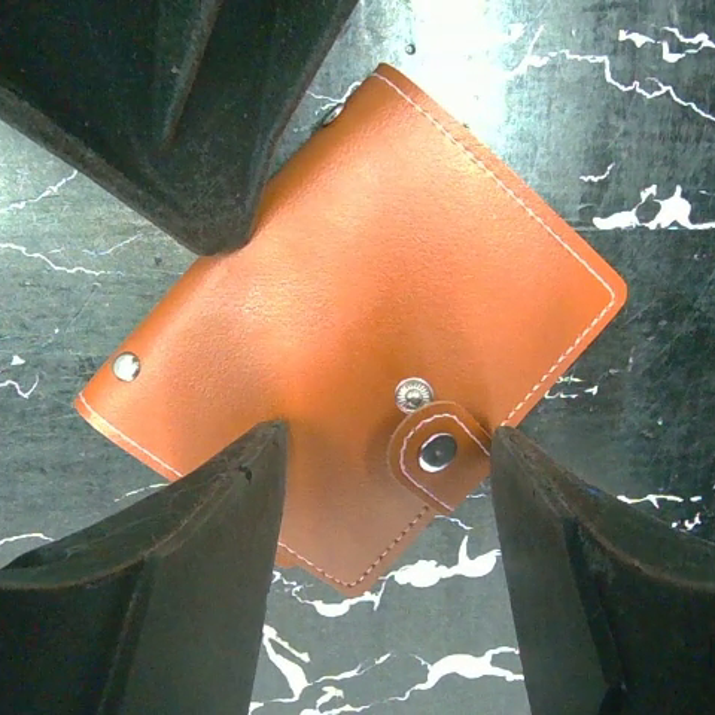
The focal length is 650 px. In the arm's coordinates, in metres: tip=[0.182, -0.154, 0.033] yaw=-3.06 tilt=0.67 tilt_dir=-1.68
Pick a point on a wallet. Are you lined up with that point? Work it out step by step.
Wallet: pixel (413, 298)
Going straight down, the gripper lands at: (384, 440)
Error right in the picture: about 0.007 m
Error up in the picture: about 0.033 m
Picture right, in the arm's axes = (cos(yaw), sin(yaw)) = (cos(-3.06), sin(-3.06)) = (-0.997, -0.082)
Picture up, in the arm's axes = (-sin(yaw), cos(yaw)) = (0.082, -0.997)
Move = error right * picture right + error up * picture up = 0.007 * (-0.997, -0.082) + 0.033 * (0.082, -0.997) = (-0.004, -0.033) m
New position = tip + move = (0.182, -0.154) + (-0.004, -0.033) = (0.178, -0.187) m
Distance to move = sqrt((-0.004)^2 + (-0.033)^2) = 0.033 m
Lined up (within 0.02 m)? 0.033 >= 0.02, so no
